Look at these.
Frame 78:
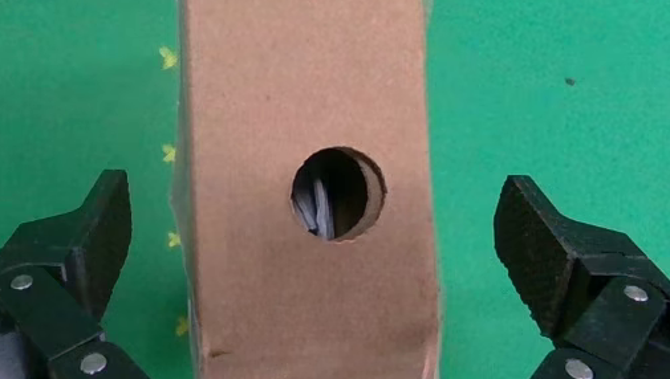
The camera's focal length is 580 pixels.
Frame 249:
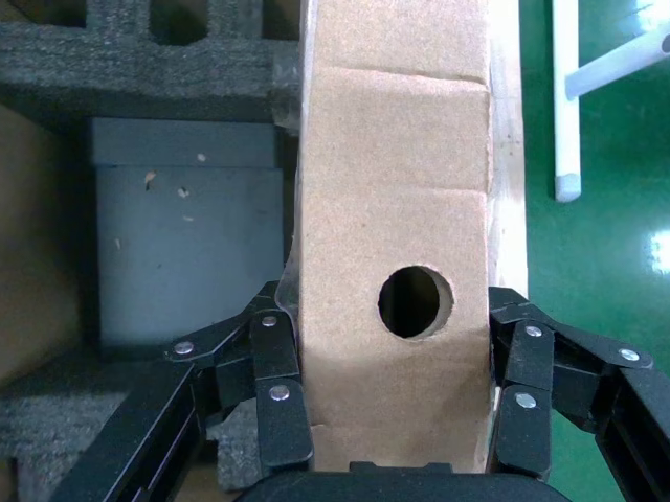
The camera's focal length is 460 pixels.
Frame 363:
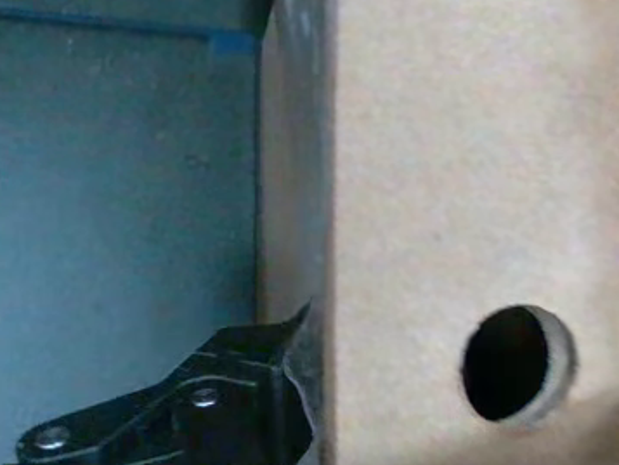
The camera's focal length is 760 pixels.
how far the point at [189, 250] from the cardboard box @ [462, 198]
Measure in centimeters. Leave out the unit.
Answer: 16.5
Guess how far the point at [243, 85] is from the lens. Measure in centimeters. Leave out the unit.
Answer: 26.9
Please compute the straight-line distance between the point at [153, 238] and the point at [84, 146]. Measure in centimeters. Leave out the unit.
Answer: 3.6
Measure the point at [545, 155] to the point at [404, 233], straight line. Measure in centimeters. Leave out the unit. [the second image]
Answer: 130.0
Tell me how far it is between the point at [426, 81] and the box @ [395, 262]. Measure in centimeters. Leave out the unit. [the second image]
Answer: 4.8
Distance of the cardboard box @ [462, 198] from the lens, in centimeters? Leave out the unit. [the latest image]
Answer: 11.3
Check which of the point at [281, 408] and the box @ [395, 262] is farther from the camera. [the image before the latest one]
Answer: box @ [395, 262]
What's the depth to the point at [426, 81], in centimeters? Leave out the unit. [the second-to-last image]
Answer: 11.9
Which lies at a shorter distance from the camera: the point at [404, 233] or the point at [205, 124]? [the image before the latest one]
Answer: point at [404, 233]
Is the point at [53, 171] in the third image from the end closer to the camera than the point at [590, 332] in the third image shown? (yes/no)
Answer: no
